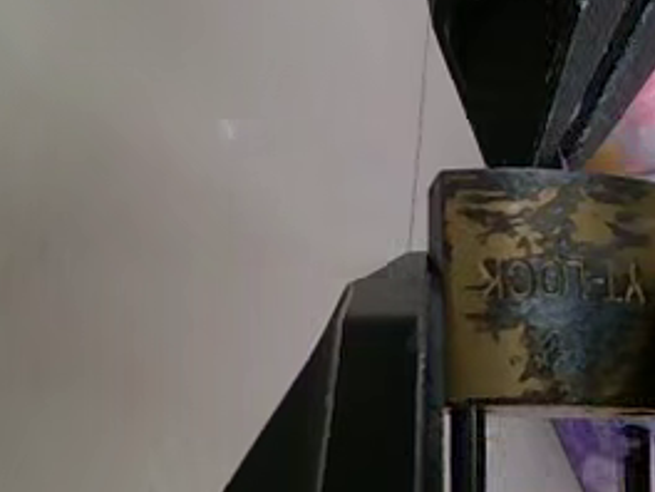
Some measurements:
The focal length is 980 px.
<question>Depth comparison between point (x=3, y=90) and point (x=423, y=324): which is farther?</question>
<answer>point (x=3, y=90)</answer>
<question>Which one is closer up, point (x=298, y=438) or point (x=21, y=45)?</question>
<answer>point (x=298, y=438)</answer>
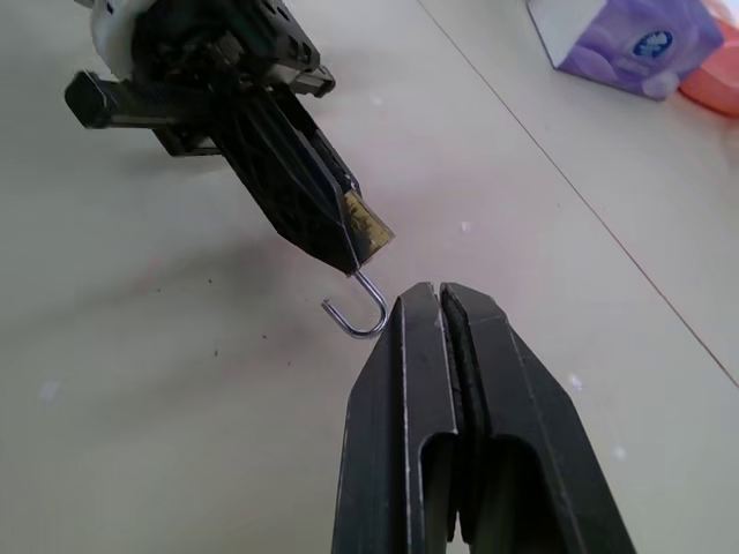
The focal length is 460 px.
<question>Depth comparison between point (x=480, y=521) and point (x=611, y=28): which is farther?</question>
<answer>point (x=611, y=28)</answer>
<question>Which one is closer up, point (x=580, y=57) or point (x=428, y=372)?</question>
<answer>point (x=428, y=372)</answer>
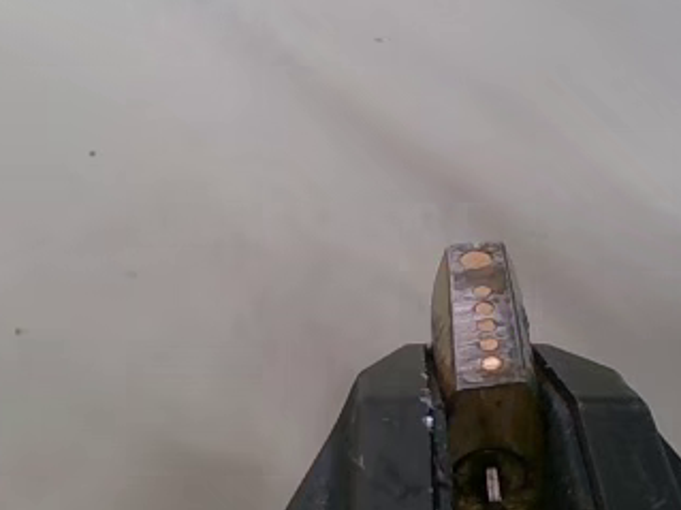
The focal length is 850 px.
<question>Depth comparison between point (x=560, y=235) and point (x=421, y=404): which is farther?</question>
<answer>point (x=560, y=235)</answer>
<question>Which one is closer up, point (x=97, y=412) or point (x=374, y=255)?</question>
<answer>point (x=97, y=412)</answer>
